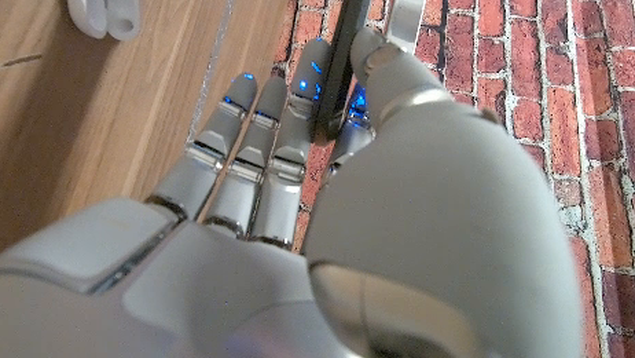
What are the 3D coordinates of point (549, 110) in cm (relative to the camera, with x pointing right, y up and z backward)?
(46.6, 12.8, -64.6)

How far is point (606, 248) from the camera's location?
0.579 metres

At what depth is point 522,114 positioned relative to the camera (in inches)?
25.31

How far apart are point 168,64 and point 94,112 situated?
0.316 feet

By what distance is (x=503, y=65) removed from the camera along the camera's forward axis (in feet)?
2.204

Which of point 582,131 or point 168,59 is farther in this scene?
point 582,131

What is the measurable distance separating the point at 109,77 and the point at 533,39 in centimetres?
81.1

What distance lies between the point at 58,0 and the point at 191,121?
18.1 centimetres

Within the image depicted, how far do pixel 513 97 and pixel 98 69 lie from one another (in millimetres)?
720

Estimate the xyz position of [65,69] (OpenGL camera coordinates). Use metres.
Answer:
(-0.153, 0.061, -0.175)

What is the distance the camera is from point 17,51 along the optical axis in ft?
0.481

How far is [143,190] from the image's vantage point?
0.274 metres

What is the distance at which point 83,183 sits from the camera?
8.02 inches

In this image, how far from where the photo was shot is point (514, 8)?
70.9 cm

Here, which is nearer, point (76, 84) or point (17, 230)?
point (17, 230)

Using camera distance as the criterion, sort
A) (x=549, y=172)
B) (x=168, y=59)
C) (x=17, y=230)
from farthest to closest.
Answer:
(x=549, y=172) → (x=168, y=59) → (x=17, y=230)

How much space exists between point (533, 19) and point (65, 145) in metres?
0.876

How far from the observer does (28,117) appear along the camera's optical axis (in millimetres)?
158

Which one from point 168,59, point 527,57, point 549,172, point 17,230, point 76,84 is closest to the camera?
point 17,230

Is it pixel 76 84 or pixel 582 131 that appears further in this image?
pixel 582 131

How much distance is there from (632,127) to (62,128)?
0.888 m

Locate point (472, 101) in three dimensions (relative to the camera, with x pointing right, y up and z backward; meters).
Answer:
(0.317, 0.149, -0.649)

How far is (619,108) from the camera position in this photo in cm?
64.1
